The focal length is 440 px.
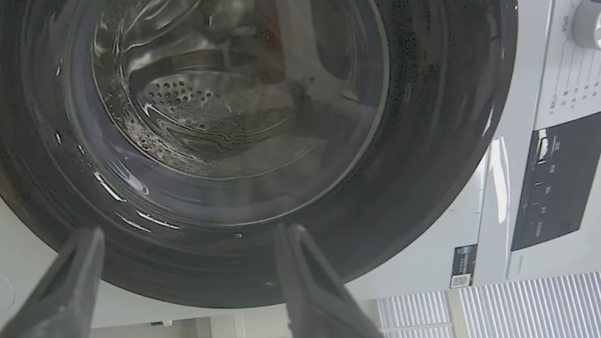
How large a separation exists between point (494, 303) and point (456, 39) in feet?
5.784

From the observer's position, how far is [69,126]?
42.6cm

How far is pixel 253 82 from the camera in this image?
0.474 meters

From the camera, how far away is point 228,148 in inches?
19.95

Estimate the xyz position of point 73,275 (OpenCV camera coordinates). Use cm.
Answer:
(-4.4, 2.1, 7.9)

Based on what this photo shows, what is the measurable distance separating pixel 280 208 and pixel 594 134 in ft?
1.088

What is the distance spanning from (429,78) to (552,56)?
128 mm

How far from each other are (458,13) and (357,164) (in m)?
0.159

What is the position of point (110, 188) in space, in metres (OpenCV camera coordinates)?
(-0.212, 0.021, 0.467)

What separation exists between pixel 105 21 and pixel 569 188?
531mm

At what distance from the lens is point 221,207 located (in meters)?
0.518

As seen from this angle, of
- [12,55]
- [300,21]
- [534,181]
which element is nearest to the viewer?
[12,55]

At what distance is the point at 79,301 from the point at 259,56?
409 mm

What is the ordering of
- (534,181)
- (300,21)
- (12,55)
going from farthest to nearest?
(534,181) > (300,21) > (12,55)

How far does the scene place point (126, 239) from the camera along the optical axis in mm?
474

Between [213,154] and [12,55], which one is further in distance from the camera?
[213,154]

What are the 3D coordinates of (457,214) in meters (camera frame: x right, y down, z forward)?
(0.171, 0.053, 0.538)

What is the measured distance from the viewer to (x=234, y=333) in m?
2.033

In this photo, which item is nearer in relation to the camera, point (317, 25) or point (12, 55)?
point (12, 55)

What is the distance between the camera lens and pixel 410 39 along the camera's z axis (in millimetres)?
419

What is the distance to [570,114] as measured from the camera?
508 mm

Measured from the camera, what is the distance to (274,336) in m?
2.022

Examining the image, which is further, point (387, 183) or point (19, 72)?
point (387, 183)
